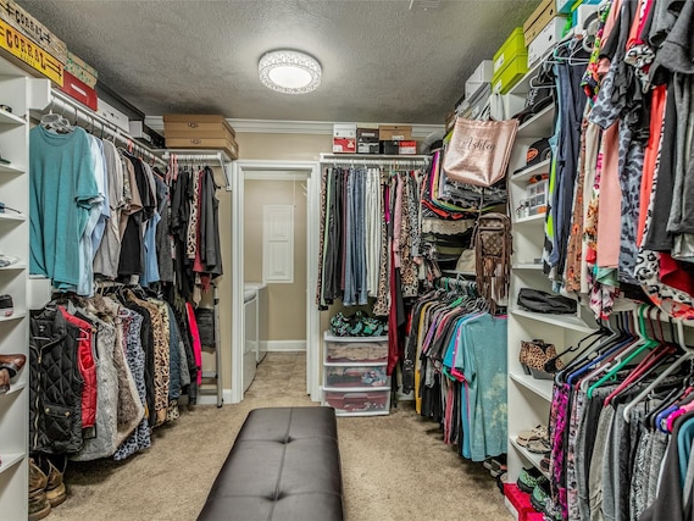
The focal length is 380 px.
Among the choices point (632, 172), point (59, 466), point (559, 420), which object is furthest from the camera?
point (59, 466)

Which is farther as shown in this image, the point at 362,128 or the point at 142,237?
the point at 362,128

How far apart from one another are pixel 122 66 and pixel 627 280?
2826 mm

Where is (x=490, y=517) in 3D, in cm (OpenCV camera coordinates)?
(66, 118, 172)

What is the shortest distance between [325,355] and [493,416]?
53.0 inches

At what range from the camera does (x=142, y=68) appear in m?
2.40

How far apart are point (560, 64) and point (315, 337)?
8.22 ft

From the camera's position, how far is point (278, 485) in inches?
51.2

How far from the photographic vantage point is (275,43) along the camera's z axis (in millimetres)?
2106

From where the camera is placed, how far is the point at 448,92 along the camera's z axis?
8.77 feet

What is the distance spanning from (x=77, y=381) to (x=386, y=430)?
1.83 metres

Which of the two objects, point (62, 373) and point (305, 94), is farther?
point (305, 94)

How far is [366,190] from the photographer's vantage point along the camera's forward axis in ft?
9.03

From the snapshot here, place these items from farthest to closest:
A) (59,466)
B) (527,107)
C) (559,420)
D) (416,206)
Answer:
(416,206)
(59,466)
(527,107)
(559,420)

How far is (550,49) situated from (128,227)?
2.32 meters

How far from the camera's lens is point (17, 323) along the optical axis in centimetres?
171

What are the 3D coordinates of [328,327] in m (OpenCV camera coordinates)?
(-0.15, 0.56, 3.17)

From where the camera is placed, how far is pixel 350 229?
8.96ft

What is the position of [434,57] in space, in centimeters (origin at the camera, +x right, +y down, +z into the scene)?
(52, -120, 223)

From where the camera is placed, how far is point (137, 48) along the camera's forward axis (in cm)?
218

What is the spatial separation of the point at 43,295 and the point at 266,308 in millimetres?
3200

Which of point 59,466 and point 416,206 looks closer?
point 59,466

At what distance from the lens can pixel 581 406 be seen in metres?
1.13
